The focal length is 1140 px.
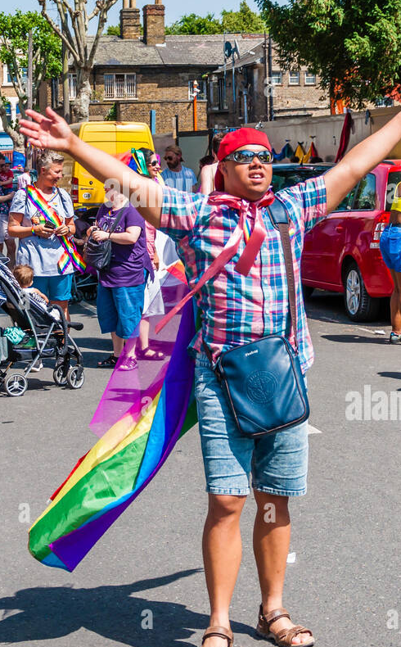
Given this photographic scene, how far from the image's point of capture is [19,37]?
6619 centimetres

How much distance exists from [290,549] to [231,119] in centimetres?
6058

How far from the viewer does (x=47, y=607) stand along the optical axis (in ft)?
15.3

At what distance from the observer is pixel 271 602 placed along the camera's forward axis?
4.31 m

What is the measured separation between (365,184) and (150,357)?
953 centimetres

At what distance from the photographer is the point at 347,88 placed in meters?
35.2

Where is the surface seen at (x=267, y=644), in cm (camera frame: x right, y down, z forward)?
(24, 117, 429)

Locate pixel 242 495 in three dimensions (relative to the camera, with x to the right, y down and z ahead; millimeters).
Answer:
(146, 599, 4050)

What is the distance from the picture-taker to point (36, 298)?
367 inches

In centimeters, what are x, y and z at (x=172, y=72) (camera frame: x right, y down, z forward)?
(-166, -1489, 6677)

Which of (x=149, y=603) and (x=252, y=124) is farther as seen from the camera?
(x=252, y=124)

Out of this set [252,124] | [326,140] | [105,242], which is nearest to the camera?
[105,242]

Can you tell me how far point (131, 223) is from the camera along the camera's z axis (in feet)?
30.8

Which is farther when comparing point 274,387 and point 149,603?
point 149,603

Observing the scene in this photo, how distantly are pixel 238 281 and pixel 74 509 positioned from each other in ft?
3.40

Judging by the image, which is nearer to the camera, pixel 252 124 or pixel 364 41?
pixel 364 41

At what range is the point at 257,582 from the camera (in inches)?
195

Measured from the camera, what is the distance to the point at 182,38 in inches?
2800

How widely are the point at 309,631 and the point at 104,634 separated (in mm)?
769

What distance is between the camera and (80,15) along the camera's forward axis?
41.8m

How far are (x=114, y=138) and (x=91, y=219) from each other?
6.09m

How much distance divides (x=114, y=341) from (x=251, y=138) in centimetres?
622

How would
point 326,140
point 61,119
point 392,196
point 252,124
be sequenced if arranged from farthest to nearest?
point 252,124
point 326,140
point 392,196
point 61,119
